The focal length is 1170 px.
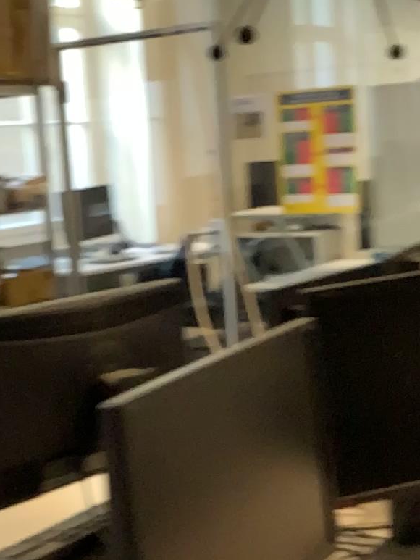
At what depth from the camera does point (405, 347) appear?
6.42 feet

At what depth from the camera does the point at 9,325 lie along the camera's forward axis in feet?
6.83

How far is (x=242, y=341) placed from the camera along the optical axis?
1.60 metres

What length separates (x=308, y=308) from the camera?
1863mm
